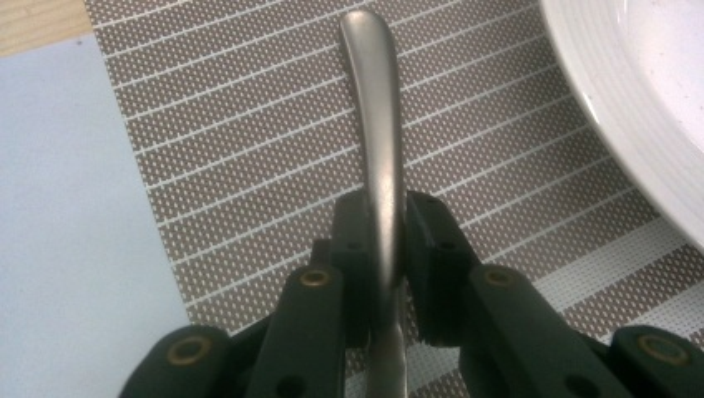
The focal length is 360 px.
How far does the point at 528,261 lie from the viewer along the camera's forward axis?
0.11 meters

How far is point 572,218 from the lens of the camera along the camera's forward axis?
0.383 feet

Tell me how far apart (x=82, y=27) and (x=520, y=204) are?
0.527ft

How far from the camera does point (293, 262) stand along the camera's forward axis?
108mm

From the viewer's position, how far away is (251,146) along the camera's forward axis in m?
0.12

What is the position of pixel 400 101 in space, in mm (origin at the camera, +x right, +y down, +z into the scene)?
(16, -32, 119)

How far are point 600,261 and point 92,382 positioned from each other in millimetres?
153

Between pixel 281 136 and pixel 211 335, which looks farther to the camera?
pixel 281 136

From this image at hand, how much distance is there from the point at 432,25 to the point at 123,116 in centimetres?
11.1

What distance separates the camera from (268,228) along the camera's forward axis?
0.11 m

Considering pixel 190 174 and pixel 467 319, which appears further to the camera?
pixel 190 174

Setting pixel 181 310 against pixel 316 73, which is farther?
pixel 316 73

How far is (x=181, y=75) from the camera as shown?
4.78 inches

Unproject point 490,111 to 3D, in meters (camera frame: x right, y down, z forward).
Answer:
(0.048, -0.030, 0.125)

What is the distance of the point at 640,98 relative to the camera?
94 mm

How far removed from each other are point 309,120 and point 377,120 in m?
0.03

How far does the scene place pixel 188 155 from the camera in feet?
0.38
